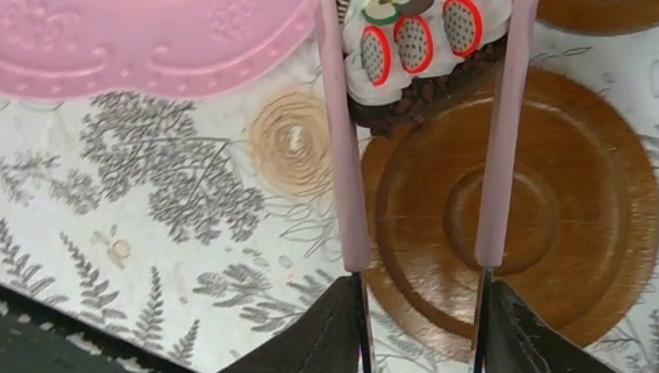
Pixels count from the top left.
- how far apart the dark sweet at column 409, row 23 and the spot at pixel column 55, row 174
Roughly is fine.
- 191 millimeters
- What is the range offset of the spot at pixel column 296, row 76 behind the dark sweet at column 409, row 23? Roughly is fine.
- I'd say 102 millimeters.
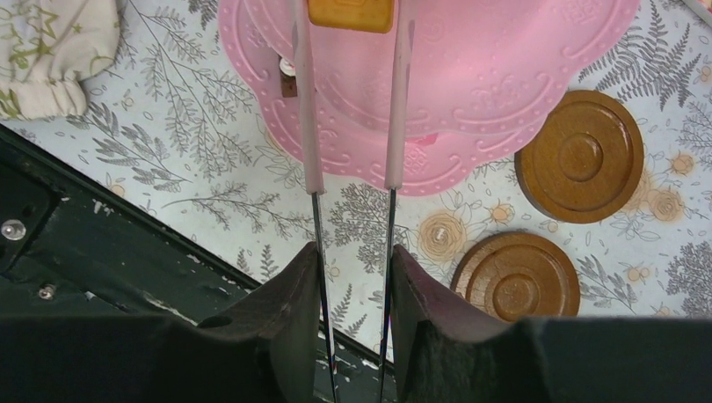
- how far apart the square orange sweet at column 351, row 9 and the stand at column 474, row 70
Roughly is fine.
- 79 millimeters
